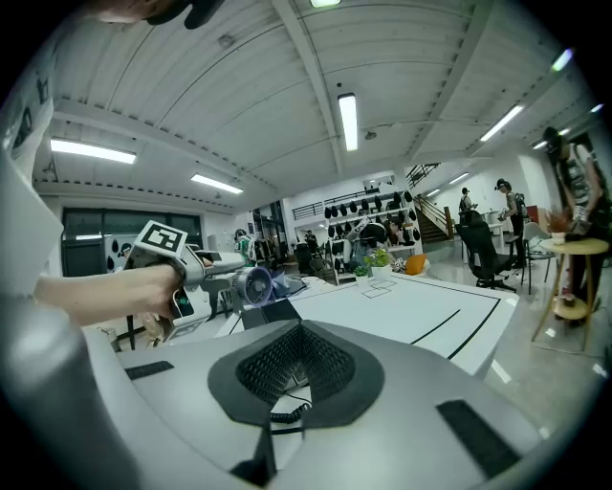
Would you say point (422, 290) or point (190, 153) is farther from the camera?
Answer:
Point (190, 153)
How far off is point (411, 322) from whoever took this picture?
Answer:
Approximately 25 cm
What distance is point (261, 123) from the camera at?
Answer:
Approximately 155 cm
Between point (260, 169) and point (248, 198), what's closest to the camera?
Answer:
Point (260, 169)
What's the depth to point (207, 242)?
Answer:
Approximately 336 cm
